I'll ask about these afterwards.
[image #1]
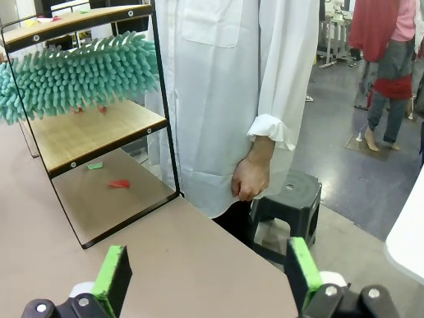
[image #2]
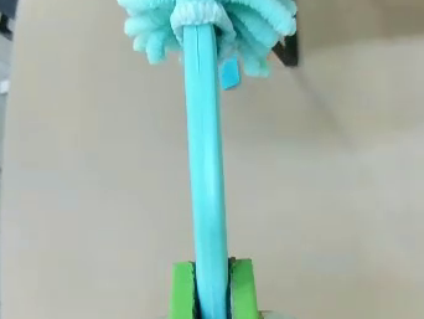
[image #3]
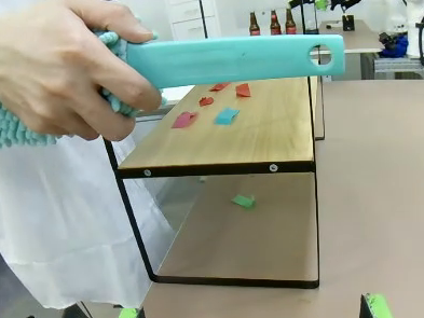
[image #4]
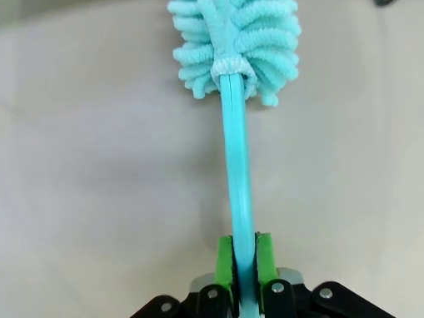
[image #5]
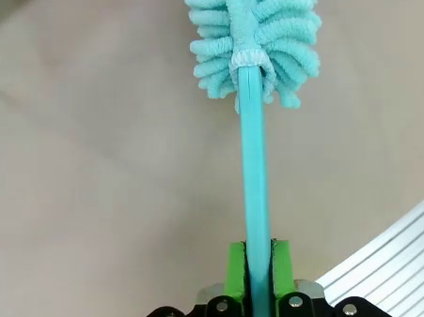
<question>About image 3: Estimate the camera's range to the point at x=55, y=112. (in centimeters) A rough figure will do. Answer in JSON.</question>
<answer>{"value_cm": 22}</answer>
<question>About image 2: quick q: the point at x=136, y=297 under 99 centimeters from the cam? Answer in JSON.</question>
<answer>{"value": true}</answer>
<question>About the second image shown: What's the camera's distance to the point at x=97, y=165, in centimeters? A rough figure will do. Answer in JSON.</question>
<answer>{"value_cm": 50}</answer>
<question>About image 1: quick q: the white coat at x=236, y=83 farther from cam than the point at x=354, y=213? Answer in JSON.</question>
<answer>{"value": false}</answer>
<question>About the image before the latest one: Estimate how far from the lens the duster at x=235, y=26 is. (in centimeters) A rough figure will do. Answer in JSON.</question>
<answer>{"value_cm": 14}</answer>
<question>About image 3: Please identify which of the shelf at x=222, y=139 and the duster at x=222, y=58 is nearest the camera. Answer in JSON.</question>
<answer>{"value": "duster"}</answer>
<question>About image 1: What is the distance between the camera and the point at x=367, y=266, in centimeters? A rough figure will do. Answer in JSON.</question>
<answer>{"value_cm": 128}</answer>
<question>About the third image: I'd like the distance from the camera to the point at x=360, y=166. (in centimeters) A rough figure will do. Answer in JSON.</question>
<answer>{"value_cm": 63}</answer>
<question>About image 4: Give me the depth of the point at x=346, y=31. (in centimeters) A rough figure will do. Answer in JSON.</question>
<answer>{"value_cm": 21}</answer>
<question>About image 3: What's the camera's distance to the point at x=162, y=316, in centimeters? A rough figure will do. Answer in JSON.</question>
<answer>{"value_cm": 41}</answer>
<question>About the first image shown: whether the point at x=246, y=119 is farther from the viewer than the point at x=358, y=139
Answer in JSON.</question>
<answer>{"value": false}</answer>
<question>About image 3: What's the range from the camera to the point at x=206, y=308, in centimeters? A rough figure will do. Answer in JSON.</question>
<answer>{"value_cm": 42}</answer>
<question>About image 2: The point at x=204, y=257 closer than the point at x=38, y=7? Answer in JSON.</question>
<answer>{"value": true}</answer>
